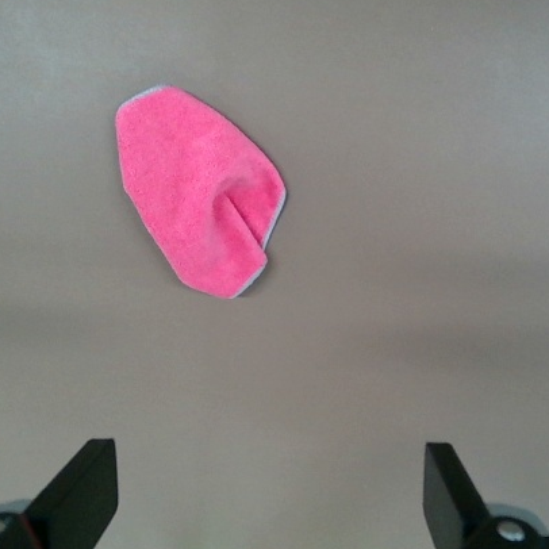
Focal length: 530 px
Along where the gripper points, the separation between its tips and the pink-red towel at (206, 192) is 37.5 cm.
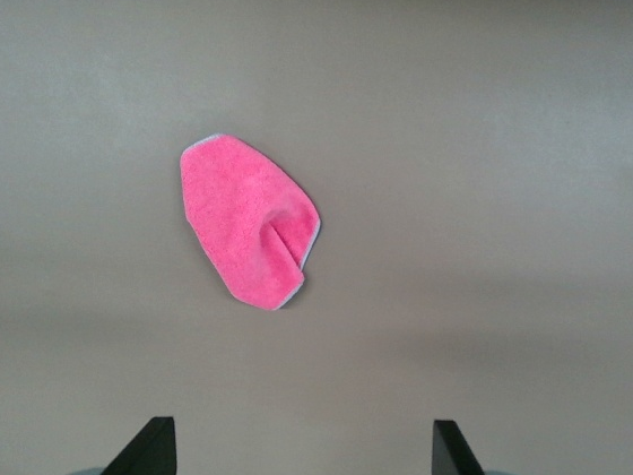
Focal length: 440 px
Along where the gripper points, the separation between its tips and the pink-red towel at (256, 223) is 38.2 cm.
